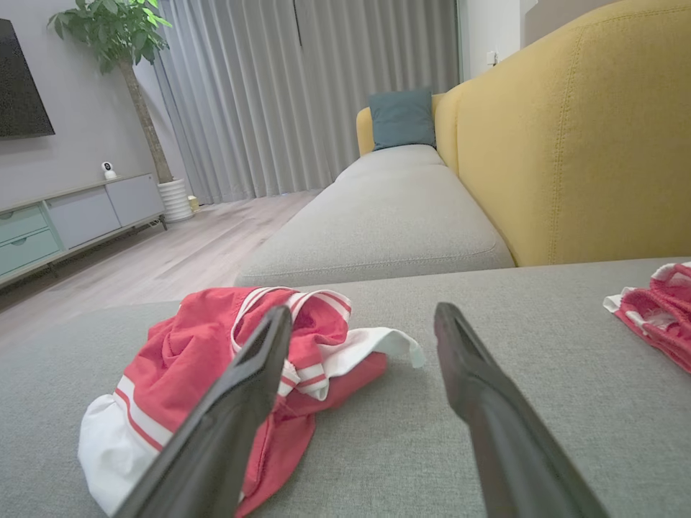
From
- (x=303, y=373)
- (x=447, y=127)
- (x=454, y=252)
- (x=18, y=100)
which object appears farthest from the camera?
(x=18, y=100)

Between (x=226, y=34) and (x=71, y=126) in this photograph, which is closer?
(x=71, y=126)

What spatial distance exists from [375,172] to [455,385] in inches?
60.13

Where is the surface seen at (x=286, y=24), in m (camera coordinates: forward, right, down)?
(3.429, -0.540, -2.158)

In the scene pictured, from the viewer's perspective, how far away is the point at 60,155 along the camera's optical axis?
266.0 cm

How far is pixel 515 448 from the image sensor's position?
60 mm

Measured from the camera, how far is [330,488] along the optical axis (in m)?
0.196

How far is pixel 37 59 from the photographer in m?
2.562

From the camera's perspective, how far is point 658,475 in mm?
165

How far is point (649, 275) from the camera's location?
14.48 inches

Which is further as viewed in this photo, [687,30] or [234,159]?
[234,159]

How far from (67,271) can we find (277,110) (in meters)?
2.360

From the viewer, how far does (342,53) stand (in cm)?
343.8

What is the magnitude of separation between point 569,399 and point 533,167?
435mm

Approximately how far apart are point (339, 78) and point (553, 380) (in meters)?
3.743

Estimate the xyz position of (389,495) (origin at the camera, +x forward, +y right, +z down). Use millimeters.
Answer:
(186, 24, 132)

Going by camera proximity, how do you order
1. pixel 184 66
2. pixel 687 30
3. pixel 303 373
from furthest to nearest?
pixel 184 66 > pixel 687 30 > pixel 303 373

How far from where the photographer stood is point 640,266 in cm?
39.9

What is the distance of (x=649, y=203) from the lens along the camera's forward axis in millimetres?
480

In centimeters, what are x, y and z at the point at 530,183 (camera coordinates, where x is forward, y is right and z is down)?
(56.9, 29.8, -12.2)

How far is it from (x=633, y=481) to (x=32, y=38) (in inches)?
146.41

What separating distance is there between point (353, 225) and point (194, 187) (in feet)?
12.589

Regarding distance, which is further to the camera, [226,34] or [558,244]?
[226,34]
